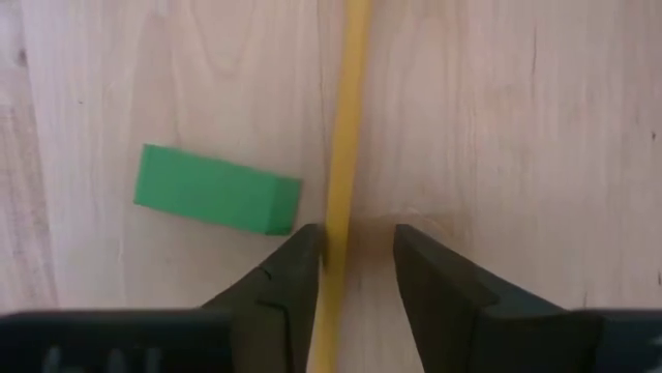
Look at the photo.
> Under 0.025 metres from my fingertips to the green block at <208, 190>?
Nope
